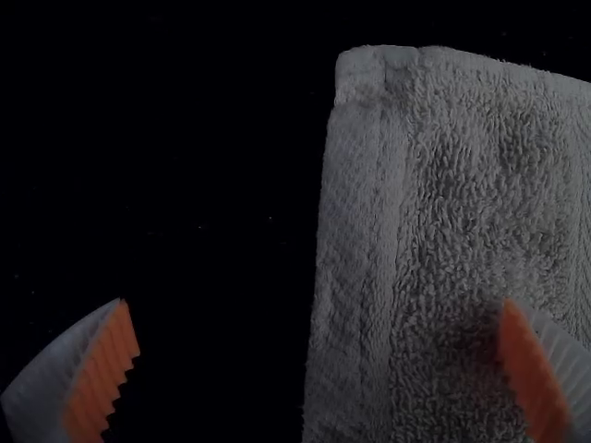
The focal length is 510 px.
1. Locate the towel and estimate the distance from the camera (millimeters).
column 462, row 240, 118 millimeters
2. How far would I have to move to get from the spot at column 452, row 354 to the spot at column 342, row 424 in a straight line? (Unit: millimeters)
About 31 millimeters.
